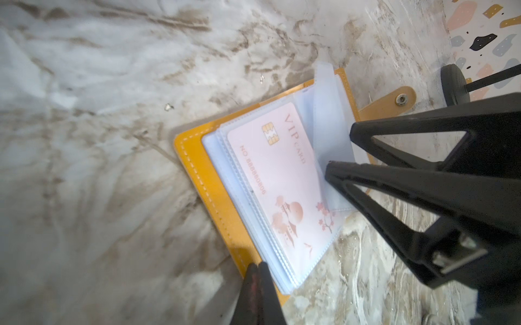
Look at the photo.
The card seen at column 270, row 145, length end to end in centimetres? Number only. 8.7
